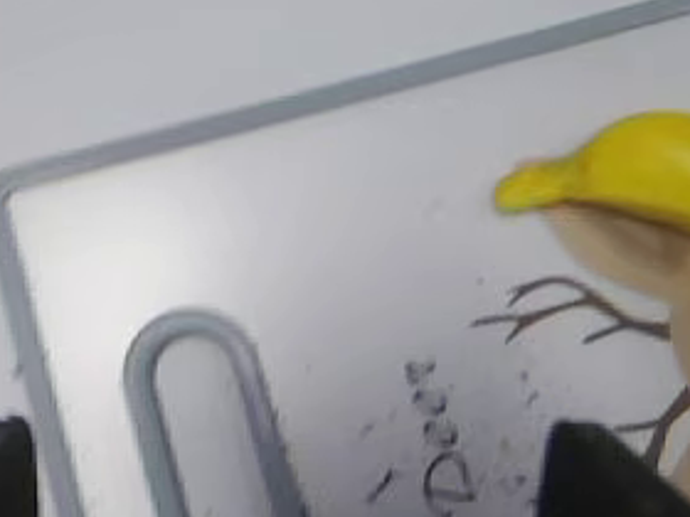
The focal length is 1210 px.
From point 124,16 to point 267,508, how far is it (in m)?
0.157

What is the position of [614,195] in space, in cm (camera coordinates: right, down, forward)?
(7.4, -1.7, 33.8)

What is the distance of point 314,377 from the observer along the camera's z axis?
14.05 inches

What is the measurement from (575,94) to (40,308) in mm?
174

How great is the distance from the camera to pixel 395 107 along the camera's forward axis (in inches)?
14.50

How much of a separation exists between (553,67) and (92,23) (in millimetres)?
144

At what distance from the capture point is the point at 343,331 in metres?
0.359

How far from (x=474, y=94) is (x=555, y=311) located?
69 mm

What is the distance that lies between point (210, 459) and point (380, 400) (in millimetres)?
52

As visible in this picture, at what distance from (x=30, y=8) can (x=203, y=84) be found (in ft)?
0.200

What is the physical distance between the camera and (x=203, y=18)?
37.4 centimetres

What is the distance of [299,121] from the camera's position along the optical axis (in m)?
0.367

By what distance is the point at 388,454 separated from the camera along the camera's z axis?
354mm

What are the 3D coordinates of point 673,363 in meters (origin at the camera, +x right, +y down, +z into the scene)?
(0.094, 0.030, 0.360)

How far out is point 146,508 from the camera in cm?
35.2

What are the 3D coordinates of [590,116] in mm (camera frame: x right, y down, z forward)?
(74, -43, 370)

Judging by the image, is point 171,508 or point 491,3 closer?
point 171,508

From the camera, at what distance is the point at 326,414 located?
355 millimetres

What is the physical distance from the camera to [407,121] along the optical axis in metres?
0.368
